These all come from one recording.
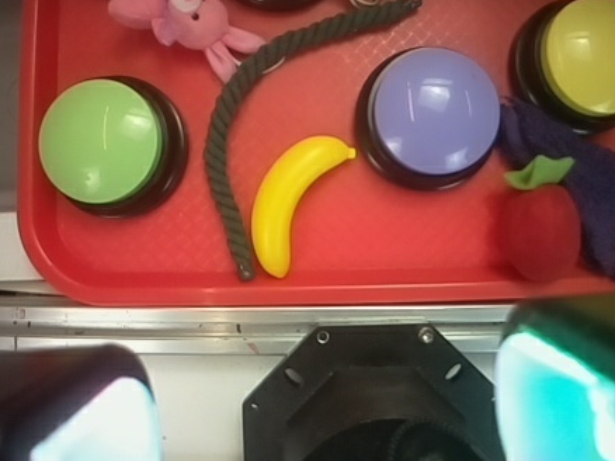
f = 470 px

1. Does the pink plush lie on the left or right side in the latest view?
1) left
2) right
1) left
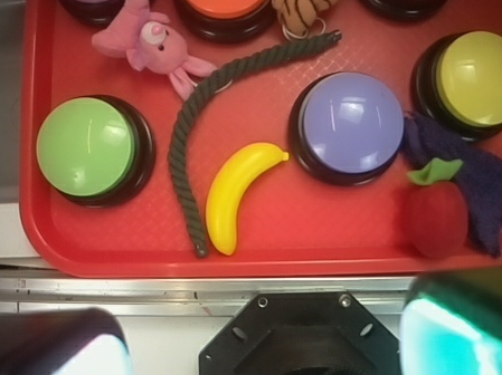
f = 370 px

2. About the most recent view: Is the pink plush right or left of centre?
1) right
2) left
2) left
